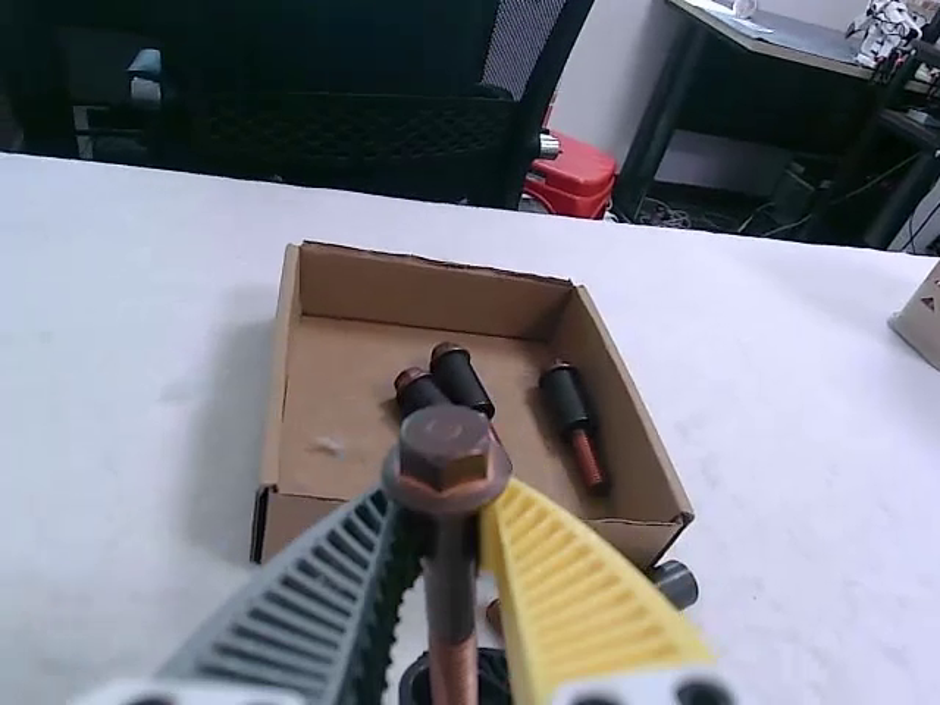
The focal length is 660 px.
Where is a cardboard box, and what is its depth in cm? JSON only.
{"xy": [363, 316], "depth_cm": 34.9}
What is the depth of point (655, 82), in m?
1.954
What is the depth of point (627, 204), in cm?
204.2
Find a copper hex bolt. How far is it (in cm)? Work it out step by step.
Pixel: (560, 382)
Edge pixels: (561, 434), (596, 421)
Size in pixels = √((596 - 561)² + (434 - 421)²) = 37 px
Physical size ≈ 1.7 cm
Depth = focal length · physical size / size in pixels = 660 · 1.7 / 37 = 30.3 cm
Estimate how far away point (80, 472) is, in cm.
24.9
